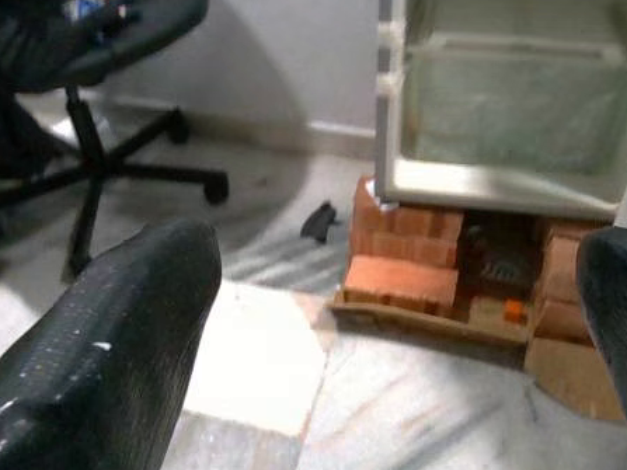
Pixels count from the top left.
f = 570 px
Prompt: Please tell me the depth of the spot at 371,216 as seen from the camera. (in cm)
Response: Approximately 104.7 centimeters.

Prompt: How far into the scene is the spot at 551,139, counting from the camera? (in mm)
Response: Approximately 954 millimeters.

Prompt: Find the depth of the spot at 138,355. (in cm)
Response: Approximately 6.9 centimeters.

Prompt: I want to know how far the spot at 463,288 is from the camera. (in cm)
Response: Approximately 110.6 centimeters.

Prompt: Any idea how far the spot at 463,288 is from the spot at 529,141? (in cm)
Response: Approximately 31.7 centimeters.

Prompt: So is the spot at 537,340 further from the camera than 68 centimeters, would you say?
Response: Yes.

